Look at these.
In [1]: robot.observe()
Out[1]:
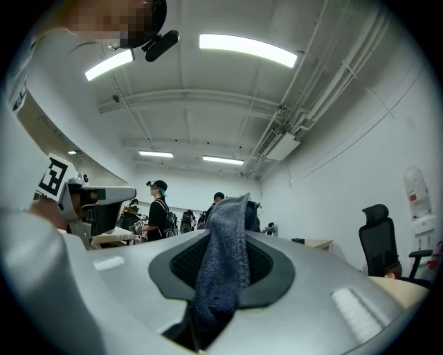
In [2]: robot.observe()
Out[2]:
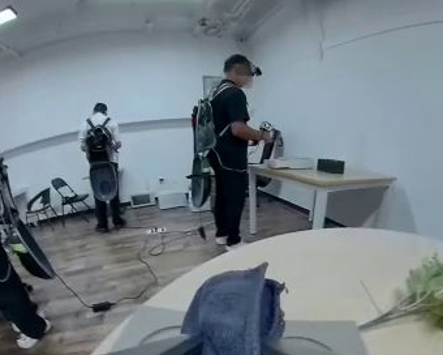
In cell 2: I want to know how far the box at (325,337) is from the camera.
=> 0.13 meters
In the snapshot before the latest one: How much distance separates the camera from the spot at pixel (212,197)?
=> 4.23 meters
